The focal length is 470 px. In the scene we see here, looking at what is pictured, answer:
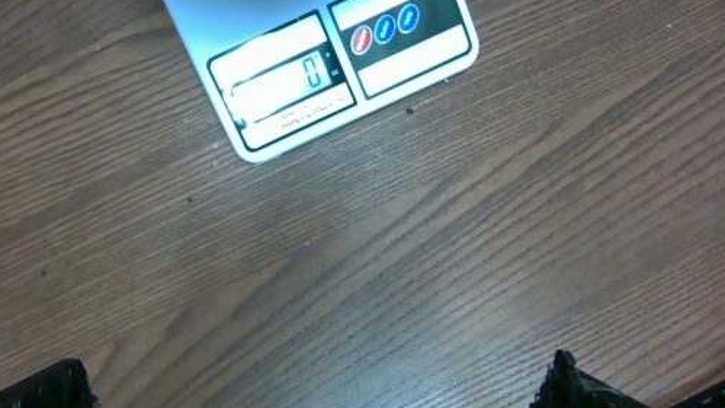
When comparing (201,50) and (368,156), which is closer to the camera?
(201,50)

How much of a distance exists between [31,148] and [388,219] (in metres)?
0.22

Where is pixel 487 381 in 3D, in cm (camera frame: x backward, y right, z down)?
(-30.6, 8.0, 11.4)

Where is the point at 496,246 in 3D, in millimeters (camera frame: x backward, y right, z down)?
(-301, 83, 27)

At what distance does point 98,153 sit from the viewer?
0.27 metres

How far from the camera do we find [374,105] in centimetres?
27.3

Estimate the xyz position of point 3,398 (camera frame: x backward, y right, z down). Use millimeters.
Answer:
(-69, -57, 31)

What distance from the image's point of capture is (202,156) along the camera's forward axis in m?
0.28

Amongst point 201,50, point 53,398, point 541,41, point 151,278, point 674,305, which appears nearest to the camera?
point 53,398

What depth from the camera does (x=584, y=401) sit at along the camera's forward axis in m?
0.09

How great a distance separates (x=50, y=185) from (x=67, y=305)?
73mm

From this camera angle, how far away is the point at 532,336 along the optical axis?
1.010 ft

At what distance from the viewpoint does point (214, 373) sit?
0.28 m

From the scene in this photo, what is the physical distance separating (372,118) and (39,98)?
0.642 feet

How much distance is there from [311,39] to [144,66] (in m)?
0.10

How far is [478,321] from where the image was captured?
0.30 m

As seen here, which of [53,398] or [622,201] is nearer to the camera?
[53,398]

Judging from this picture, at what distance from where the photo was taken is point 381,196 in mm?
290

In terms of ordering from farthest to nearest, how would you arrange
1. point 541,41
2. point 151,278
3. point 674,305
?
1. point 674,305
2. point 541,41
3. point 151,278

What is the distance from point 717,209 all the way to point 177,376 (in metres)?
0.36

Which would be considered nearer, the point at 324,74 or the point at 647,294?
the point at 324,74

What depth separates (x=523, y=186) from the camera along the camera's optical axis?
0.989ft

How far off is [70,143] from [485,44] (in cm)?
25.4
